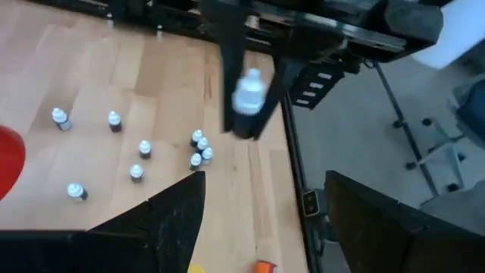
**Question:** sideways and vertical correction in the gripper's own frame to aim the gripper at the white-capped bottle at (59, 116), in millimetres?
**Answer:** Shift 305 mm left and 42 mm down.

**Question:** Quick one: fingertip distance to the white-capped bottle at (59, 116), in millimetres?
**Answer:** 414 mm from the fingertips.

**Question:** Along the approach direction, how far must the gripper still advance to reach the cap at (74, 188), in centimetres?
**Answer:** It's 19.6 cm.

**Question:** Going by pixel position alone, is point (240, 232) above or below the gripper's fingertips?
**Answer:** In the camera image, point (240, 232) is below the gripper's fingertips.

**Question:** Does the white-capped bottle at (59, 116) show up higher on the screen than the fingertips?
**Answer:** Yes.

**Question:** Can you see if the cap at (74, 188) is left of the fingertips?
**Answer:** yes

